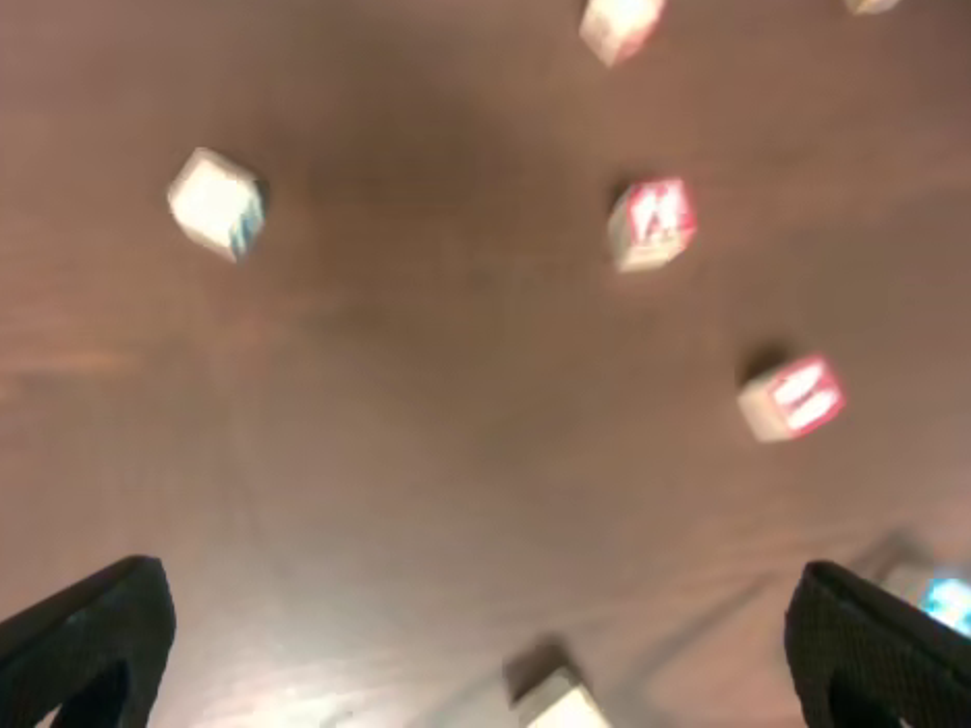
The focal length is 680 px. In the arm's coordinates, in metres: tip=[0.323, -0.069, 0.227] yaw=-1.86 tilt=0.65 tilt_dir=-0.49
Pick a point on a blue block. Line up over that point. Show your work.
Blue block: pixel (951, 600)
Spot straight below the gripper: (396, 510)
Error right in the picture ≈ 0.273 m
Error up in the picture ≈ -0.043 m
Picture right, in the arm's axes = (cos(yaw), sin(yaw)) = (cos(-1.86), sin(-1.86)) = (-0.285, -0.958)
Picture up, in the arm's axes = (-sin(yaw), cos(yaw)) = (0.958, -0.285)
Move = error right · picture right + error up · picture up = 0.273 · (-0.285, -0.958) + (-0.043) · (0.958, -0.285) = (-0.119, -0.249) m
New position = tip + move = (0.323, -0.069) + (-0.119, -0.249) = (0.204, -0.318) m
Length of the move = √((-0.119)² + (-0.249)²) = 0.276 m
Lined up before the move (within 0.02 m)? 0.276 ≥ 0.02, so no
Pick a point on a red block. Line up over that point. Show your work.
Red block: pixel (791, 397)
Spot straight below the gripper: (396, 510)
Error right in the picture ≈ 0.192 m
Error up in the picture ≈ 0.056 m
Picture right, in the arm's axes = (cos(yaw), sin(yaw)) = (cos(-1.86), sin(-1.86)) = (-0.285, -0.958)
Picture up, in the arm's axes = (-sin(yaw), cos(yaw)) = (0.958, -0.285)
Move = error right · picture right + error up · picture up = 0.192 · (-0.285, -0.958) + 0.056 · (0.958, -0.285) = (-0.001, -0.200) m
New position = tip + move = (0.323, -0.069) + (-0.001, -0.200) = (0.322, -0.269) m
Length of the move = √((-0.001)² + (-0.200)²) = 0.200 m
Lined up before the move (within 0.02 m)? 0.200 ≥ 0.02, so no
